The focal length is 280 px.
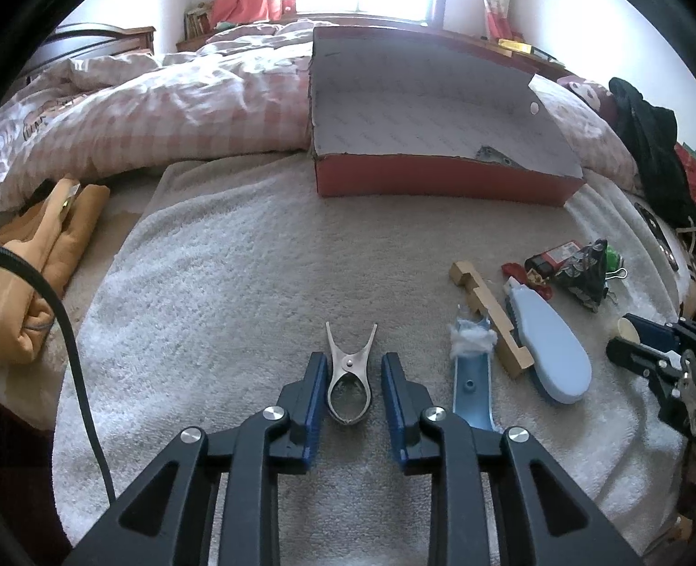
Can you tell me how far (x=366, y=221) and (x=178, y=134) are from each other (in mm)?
232

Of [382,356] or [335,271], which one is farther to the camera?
[335,271]

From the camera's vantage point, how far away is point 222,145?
0.25m

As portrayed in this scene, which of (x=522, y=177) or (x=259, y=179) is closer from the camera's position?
(x=522, y=177)

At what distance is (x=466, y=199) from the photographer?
221 mm

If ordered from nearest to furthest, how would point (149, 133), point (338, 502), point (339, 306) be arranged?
point (338, 502)
point (339, 306)
point (149, 133)

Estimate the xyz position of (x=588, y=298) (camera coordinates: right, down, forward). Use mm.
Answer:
(170, 10, 140)

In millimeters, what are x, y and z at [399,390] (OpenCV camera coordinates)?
(18, 37, 90)

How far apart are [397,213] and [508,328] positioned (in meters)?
0.12

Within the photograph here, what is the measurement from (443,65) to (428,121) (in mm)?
80

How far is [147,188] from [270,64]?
0.22 metres

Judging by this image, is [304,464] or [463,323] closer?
[304,464]

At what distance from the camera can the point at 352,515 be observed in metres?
0.08

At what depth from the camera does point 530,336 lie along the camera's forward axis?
0.12 meters

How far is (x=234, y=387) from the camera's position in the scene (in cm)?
11.7

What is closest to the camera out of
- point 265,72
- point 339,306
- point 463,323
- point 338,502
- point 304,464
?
point 304,464

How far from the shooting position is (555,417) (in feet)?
0.34

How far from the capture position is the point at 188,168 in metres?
0.24

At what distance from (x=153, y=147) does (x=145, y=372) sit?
25.4cm

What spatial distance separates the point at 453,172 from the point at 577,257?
0.377 feet

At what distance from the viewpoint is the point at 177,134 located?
0.750 feet

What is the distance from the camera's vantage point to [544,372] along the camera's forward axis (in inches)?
4.25

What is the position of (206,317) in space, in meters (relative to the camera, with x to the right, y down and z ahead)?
(-0.081, 0.019, 0.143)
